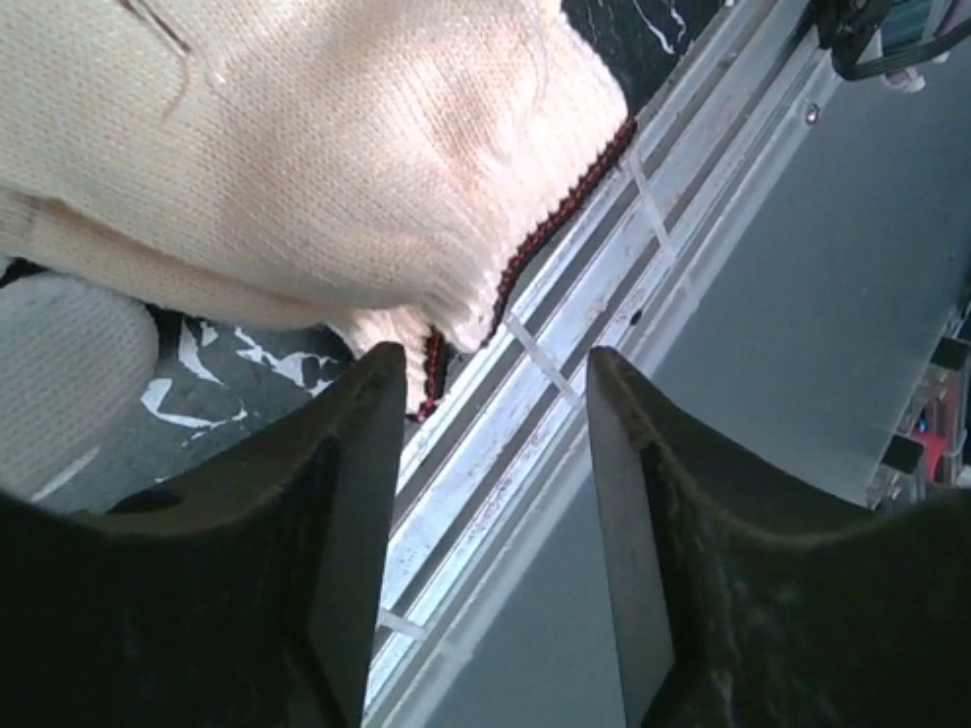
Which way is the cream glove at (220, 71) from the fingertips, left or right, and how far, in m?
The TCP must translate sideways to align with the cream glove at (220, 71), by 0.043m to the left.
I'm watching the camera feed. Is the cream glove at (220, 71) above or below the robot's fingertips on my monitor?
In the photo, the cream glove at (220, 71) is above the robot's fingertips.
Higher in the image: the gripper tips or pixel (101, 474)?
The gripper tips are higher in the image.
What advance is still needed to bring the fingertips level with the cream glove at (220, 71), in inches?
The cream glove at (220, 71) lies ahead of the gripper tips, along the gripper axis, by 0.7in.
